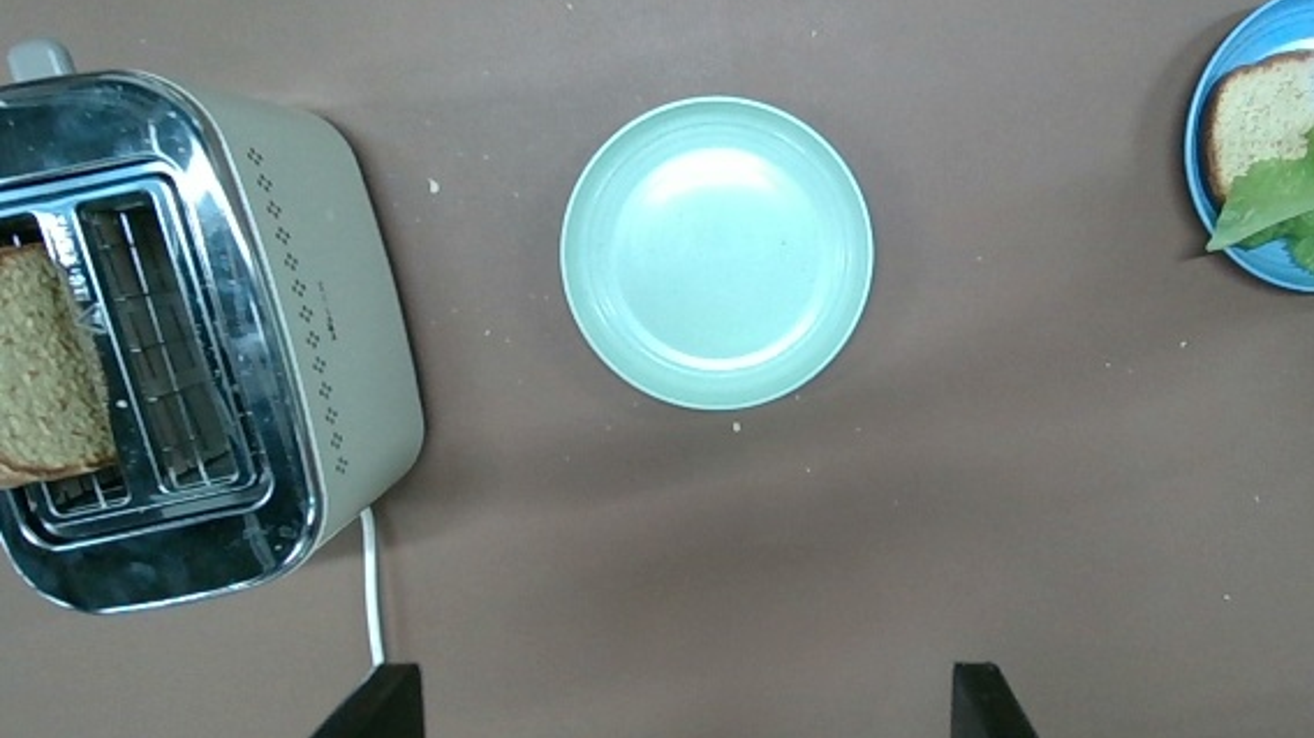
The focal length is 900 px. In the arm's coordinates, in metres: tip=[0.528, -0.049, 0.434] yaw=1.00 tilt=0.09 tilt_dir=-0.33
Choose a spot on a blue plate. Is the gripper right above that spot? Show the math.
Blue plate: at (718, 241)
Where the gripper would land: (717, 321)
Error right in the picture ≈ 0.001 m
Error up in the picture ≈ 0.052 m
Picture right, in the arm's axes = (cos(yaw), sin(yaw)) = (cos(1.00), sin(1.00)) = (0.540, 0.841)
Picture up, in the arm's axes = (-sin(yaw), cos(yaw)) = (-0.841, 0.540)
Move = error right × picture right + error up × picture up = 0.001 × (0.540, 0.841) + 0.052 × (-0.841, 0.540) = (-0.043, 0.029) m
New position = tip + move = (0.528, -0.049) + (-0.043, 0.029) = (0.485, -0.020) m
Distance to move = √((-0.043)² + 0.029²) = 0.052 m
Lined up (within 0.02 m)? 0.052 ≥ 0.02, so no
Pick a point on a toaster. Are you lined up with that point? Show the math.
Toaster: at (202, 218)
Where the gripper would land: (717, 321)
Error right in the picture ≈ -0.229 m
Error up in the picture ≈ 0.079 m
Picture right, in the arm's axes = (cos(yaw), sin(yaw)) = (cos(1.00), sin(1.00)) = (0.540, 0.841)
Picture up, in the arm's axes = (-sin(yaw), cos(yaw)) = (-0.841, 0.540)
Move = error right × picture right + error up × picture up = -0.229 × (0.540, 0.841) + 0.079 × (-0.841, 0.540) = (-0.190, -0.150) m
New position = tip + move = (0.528, -0.049) + (-0.190, -0.150) = (0.338, -0.199) m
Distance to move = √((-0.190)² + (-0.150)²) = 0.242 m
Lined up (within 0.02 m)? 0.242 ≥ 0.02, so no
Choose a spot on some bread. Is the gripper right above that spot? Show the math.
Bread: at (54, 392)
Where the gripper would land: (717, 321)
Error right in the picture ≈ -0.301 m
Error up in the picture ≈ 0.002 m
Picture right, in the arm's axes = (cos(yaw), sin(yaw)) = (cos(1.00), sin(1.00)) = (0.540, 0.841)
Picture up, in the arm's axes = (-sin(yaw), cos(yaw)) = (-0.841, 0.540)
Move = error right × picture right + error up × picture up = -0.301 × (0.540, 0.841) + 0.002 × (-0.841, 0.540) = (-0.164, -0.252) m
New position = tip + move = (0.528, -0.049) + (-0.164, -0.252) = (0.364, -0.301) m
Distance to move = √((-0.164)² + (-0.252)²) = 0.301 m
Lined up (within 0.02 m)? 0.301 ≥ 0.02, so no
